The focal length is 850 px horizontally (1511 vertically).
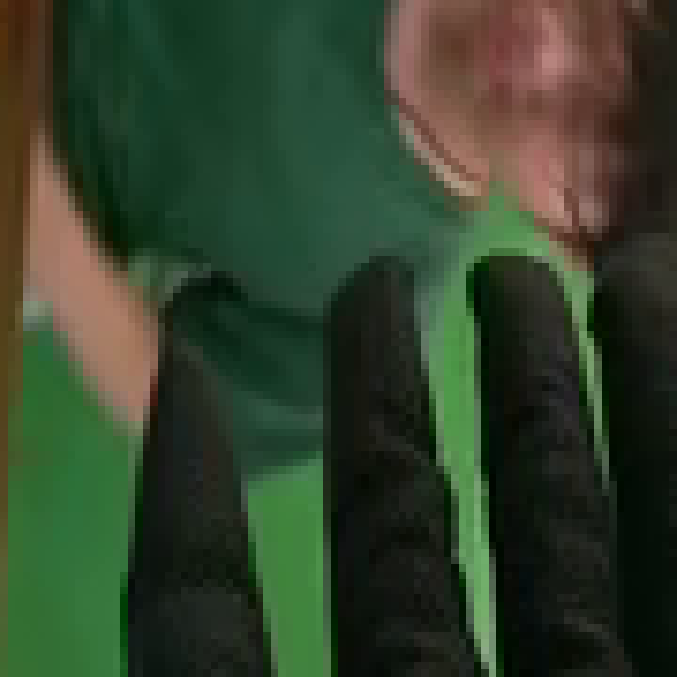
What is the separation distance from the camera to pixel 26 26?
1.605 feet

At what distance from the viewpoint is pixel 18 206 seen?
0.502m

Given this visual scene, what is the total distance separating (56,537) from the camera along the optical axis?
4.666ft

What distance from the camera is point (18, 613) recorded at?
143.3 centimetres
